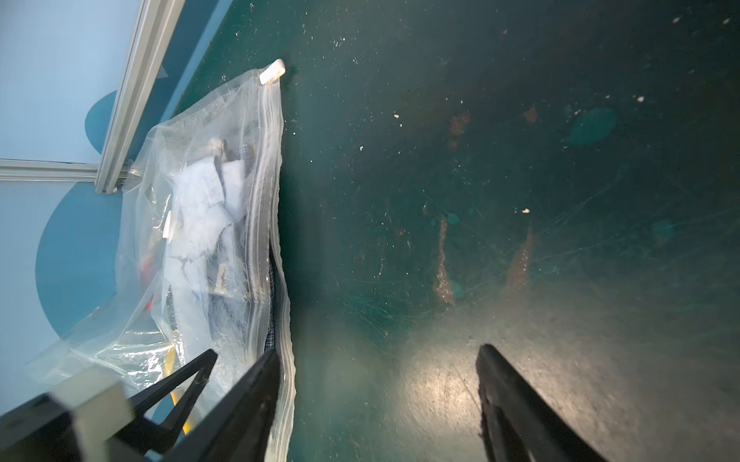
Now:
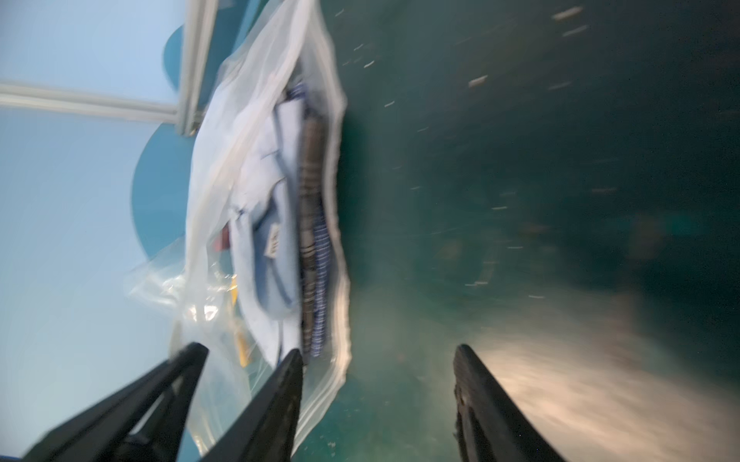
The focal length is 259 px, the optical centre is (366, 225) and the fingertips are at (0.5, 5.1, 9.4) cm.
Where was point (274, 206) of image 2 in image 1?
[222, 248]
